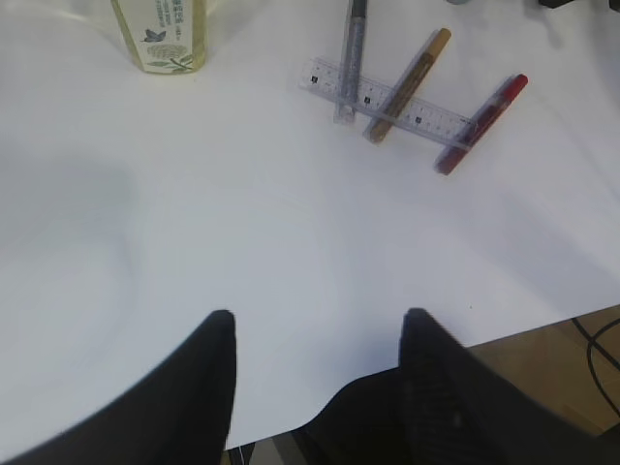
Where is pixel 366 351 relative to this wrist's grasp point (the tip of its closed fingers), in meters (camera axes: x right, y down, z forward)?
(0.046, 0.084, 0.291)

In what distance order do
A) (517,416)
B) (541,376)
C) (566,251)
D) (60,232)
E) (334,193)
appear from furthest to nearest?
(541,376) > (566,251) > (334,193) > (60,232) > (517,416)

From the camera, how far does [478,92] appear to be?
458mm

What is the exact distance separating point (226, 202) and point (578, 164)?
346 mm

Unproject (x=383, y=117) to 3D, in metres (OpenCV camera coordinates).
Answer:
(0.065, -0.088, 0.425)

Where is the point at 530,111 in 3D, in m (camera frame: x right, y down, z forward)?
(0.214, -0.102, 0.468)

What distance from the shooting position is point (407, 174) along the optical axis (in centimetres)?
43.5

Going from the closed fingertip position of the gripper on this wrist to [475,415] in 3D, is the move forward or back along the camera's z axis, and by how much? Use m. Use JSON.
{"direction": "back", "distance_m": 0.047}

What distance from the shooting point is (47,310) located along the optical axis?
36.2 cm

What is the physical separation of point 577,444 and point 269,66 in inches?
15.50

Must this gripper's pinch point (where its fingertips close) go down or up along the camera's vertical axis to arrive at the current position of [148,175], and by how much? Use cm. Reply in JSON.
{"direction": "up", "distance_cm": 6.5}

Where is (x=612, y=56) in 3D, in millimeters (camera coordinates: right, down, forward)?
(311, -165, 494)

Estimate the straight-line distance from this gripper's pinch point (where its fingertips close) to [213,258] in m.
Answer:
0.283

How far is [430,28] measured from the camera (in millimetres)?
454

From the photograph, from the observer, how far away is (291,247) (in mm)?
406

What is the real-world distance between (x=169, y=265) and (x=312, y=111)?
0.179m

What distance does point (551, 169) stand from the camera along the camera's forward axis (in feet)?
1.532

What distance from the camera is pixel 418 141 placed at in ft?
1.442

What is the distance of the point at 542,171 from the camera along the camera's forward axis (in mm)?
464

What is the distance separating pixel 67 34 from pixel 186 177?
14.7cm

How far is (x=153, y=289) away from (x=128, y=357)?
0.055m

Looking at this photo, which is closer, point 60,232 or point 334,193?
point 60,232

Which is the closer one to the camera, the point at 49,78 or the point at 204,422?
the point at 204,422

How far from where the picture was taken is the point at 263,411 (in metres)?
0.389

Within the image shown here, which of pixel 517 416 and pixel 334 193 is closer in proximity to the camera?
pixel 517 416

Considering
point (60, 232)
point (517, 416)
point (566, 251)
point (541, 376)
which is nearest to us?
point (517, 416)

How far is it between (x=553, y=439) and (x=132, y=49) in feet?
1.225
